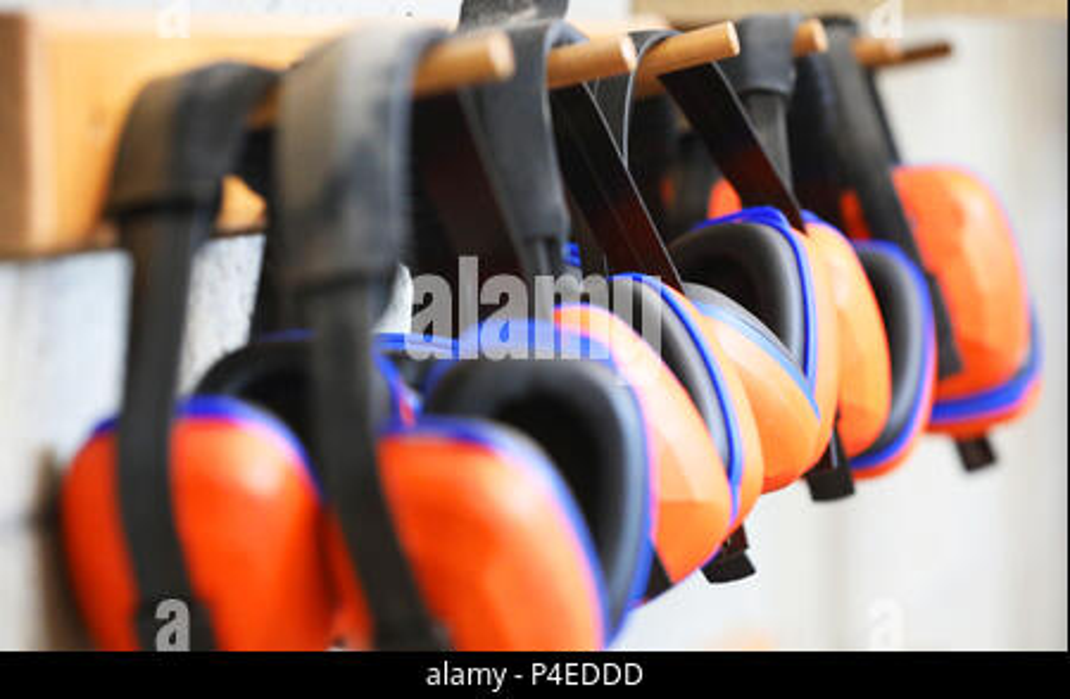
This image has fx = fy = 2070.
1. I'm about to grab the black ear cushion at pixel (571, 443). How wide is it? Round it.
about 0.07 m
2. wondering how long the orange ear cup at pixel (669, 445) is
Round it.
about 0.09 m
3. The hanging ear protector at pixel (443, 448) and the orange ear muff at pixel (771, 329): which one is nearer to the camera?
the hanging ear protector
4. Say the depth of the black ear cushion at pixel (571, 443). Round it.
about 0.67 m
